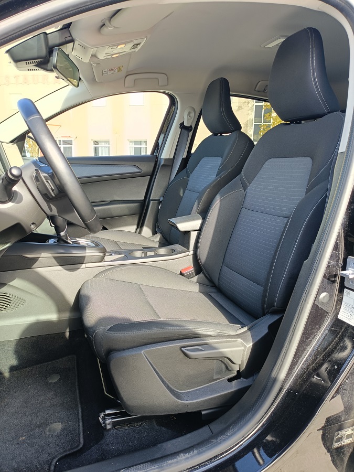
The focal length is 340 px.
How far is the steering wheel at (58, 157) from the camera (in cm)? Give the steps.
Opposite edges: (21, 99), (97, 232)
True size ≈ 38.6 cm
Size in the image = √((97 − 21)² + (232 − 99)²) = 153 px
Distance from the camera = focal length × true size ÷ size in the image = 340 × 38.6 ÷ 153 = 85.8 cm
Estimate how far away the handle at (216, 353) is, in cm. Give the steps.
Opposite edges: (181, 348), (239, 365)
True size ≈ 14.4 cm
Size in the image = √((239 − 181)² + (365 − 348)²) = 60 px
Distance from the camera = focal length × true size ÷ size in the image = 340 × 14.4 ÷ 60 = 81.6 cm
